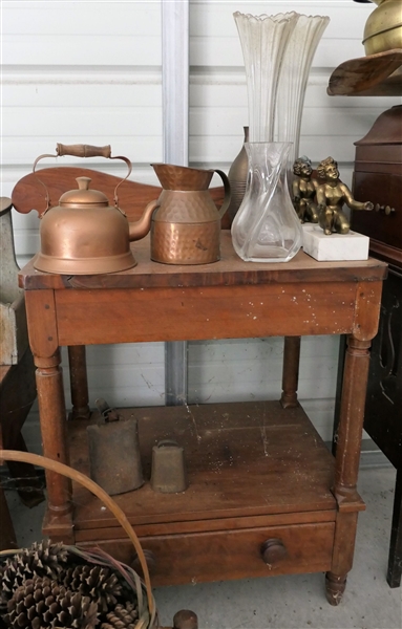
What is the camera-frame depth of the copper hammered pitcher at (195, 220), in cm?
88.5
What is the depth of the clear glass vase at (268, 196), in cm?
95.6
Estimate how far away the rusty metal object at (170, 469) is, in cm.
106.3
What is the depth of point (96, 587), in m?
0.815
